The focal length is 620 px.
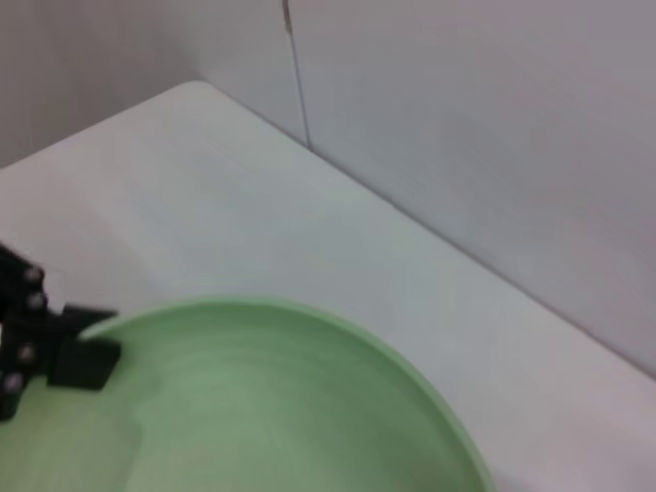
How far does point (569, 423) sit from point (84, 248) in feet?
1.33

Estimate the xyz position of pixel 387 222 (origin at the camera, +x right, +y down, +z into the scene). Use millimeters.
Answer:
(44, -21, 518)

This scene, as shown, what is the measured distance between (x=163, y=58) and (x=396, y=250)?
1.341ft

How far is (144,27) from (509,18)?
1.718 feet

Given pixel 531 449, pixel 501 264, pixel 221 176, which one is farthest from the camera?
pixel 221 176

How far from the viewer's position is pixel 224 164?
0.60 m

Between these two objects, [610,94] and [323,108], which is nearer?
[610,94]

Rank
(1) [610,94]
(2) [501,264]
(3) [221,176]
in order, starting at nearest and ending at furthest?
(1) [610,94]
(2) [501,264]
(3) [221,176]

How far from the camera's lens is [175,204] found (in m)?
0.57

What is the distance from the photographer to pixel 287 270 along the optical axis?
1.623 feet

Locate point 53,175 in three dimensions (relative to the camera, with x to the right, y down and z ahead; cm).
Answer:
(-27.9, -7.1, 62.1)

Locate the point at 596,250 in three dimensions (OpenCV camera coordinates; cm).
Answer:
(15.5, 0.2, 37.2)

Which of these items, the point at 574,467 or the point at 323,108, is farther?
the point at 323,108

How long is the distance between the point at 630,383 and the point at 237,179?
0.37 meters

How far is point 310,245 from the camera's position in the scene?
512mm

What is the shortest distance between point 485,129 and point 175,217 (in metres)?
0.29

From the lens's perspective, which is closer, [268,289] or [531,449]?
[531,449]

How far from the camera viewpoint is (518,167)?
15.06 inches

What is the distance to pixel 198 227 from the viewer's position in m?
0.54

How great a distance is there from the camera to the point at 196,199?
0.57 m

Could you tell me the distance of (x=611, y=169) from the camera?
332 millimetres

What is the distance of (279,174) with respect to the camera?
0.58m

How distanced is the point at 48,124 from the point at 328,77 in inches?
25.68
